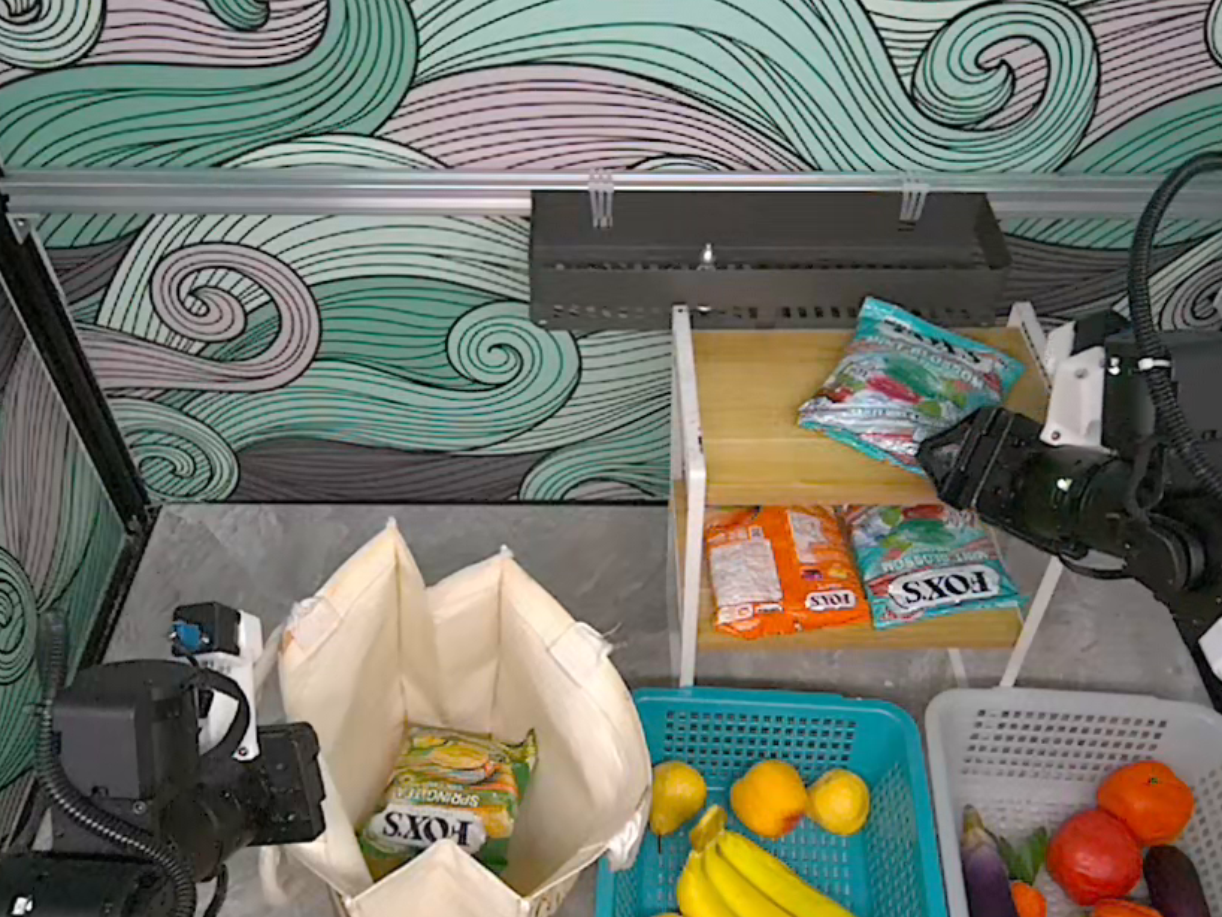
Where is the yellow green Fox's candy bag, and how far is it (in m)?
(445, 784), 0.882 m
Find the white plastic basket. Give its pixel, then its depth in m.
(1004, 750), 0.973 m
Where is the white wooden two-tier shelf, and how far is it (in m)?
(737, 439), 0.798 m
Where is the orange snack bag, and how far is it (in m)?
(776, 569), 0.934 m
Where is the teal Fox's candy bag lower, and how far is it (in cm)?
(925, 565), 93.1 cm
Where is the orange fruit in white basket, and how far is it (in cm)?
(1155, 801), 92.7 cm
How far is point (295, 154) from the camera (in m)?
0.960
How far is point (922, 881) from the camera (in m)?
0.842
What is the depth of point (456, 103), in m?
0.929
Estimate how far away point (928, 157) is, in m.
0.963
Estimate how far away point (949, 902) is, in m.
0.823
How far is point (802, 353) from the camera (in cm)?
89.9
